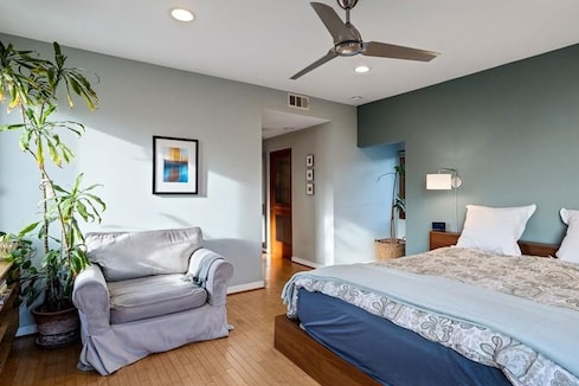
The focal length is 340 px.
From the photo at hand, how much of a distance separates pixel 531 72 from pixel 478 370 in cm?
332

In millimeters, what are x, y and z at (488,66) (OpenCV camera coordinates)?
(2199, -1384, 3714)

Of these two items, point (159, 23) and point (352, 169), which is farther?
point (352, 169)

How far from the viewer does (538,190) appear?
11.1ft

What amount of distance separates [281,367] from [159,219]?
7.00 feet

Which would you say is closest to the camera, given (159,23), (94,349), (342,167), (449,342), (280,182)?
(449,342)

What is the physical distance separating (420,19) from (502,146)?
185 centimetres

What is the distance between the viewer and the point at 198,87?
404 centimetres

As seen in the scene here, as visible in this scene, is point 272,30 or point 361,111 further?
point 361,111

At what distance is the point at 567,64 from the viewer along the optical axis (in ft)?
10.4

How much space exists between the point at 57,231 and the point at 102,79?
5.03 ft

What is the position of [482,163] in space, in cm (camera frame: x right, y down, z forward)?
(226, -33, 389)

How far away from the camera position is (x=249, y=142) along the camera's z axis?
4.39 metres

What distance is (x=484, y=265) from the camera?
267 centimetres

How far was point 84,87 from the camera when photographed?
2.86 m

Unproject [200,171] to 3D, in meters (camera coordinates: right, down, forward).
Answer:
(-1.03, -0.25, 4.05)

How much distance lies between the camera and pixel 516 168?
3.56m

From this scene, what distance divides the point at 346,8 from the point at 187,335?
9.22 feet

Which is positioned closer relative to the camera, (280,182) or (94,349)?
(94,349)

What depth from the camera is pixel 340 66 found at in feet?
12.4

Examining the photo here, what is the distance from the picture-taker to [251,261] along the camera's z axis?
4.39 meters

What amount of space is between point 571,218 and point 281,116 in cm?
359

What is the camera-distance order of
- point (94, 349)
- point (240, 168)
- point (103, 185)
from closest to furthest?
point (94, 349), point (103, 185), point (240, 168)
